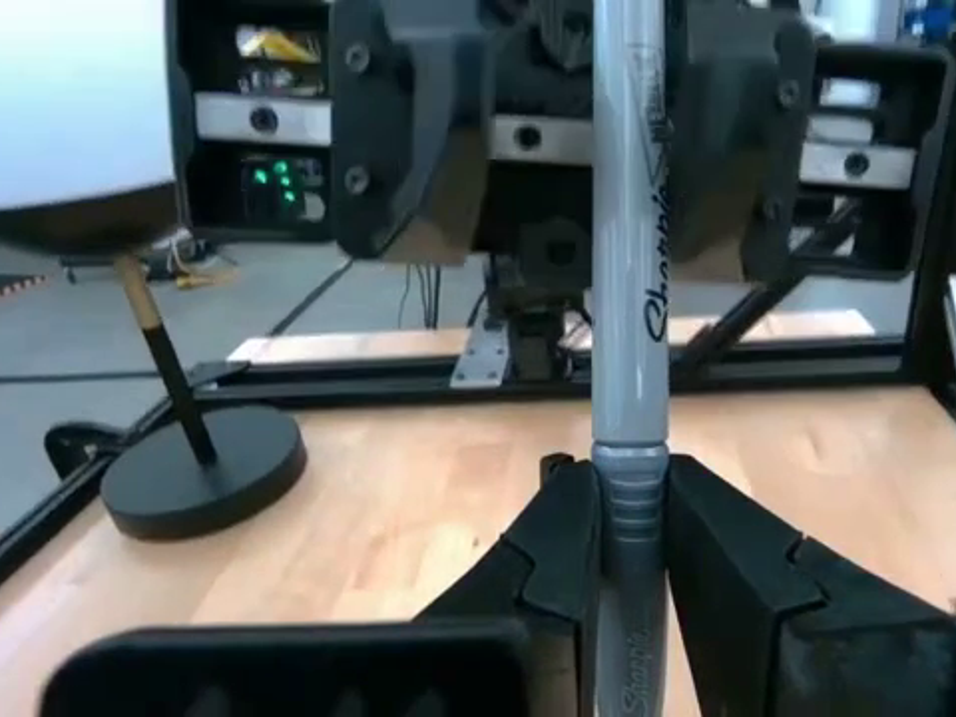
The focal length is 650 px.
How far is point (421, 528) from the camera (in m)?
0.478
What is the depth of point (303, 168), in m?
0.162
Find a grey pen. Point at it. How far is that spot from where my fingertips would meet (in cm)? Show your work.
Where the fingertips would meet: at (624, 477), depth ~ 11.0 cm
Grey pen: at (632, 238), depth ~ 9.7 cm
Forward = object depth - fingertip depth = 9.7 - 11.0 = -1.3 cm
Right of the fingertips ~ 0.0 cm
Down from the fingertips ~ -3.8 cm
Distance = sqrt(forward**2 + right**2 + down**2) = sqrt((-1.3)**2 + 0.0**2 + (-3.8)**2) = 4.0 cm
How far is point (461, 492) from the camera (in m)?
0.511
